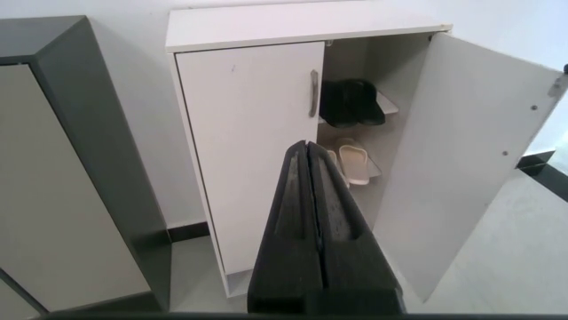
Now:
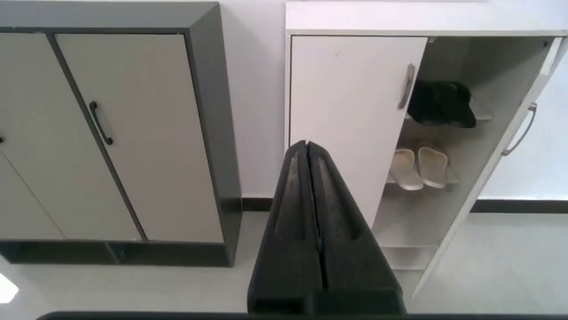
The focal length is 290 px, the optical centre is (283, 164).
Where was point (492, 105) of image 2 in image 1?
[396, 97]
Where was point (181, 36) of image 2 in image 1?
[25, 67]
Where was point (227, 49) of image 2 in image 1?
[111, 69]
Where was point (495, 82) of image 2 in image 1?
[395, 76]
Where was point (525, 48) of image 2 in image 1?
[413, 42]
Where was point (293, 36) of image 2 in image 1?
[176, 54]
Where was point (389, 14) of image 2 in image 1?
[283, 18]
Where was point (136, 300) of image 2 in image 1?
out of view
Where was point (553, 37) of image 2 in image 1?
[435, 32]
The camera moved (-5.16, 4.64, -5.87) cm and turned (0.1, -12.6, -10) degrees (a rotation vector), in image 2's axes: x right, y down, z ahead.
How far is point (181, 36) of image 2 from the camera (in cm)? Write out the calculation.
Same point in image 1: (25, 67)
Lens distortion: small
Corrected for the turn = (25, 67) rotated by (-0.1, 12.6, 10) degrees = (138, 49)
Parallax in x = 138 - 181 = -43 px
Pixels from centre = 138 - 283 = -145 px
Depth = (focal length * move right - pixels from centre * move ahead) / parallax = (290 * (-5.16) - (-145) * (-5.87)) / (-43) = (-1496.4 - 851.15) / (-43) = -2347.55 / (-43) = 54.6 cm
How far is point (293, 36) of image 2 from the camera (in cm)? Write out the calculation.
Same point in image 1: (176, 54)
Lens distortion: small
Corrected for the turn = (176, 54) rotated by (-0.1, 12.6, 10) degrees = (263, 49)
Parallax in x = 263 - 293 = -30 px
Pixels from centre = 263 - 283 = -20 px
Depth = (focal length * move right - pixels from centre * move ahead) / parallax = (290 * (-5.16) - (-20) * (-5.87)) / (-30) = (-1496.4 - 117.4) / (-30) = -1613.8 / (-30) = 53.8 cm
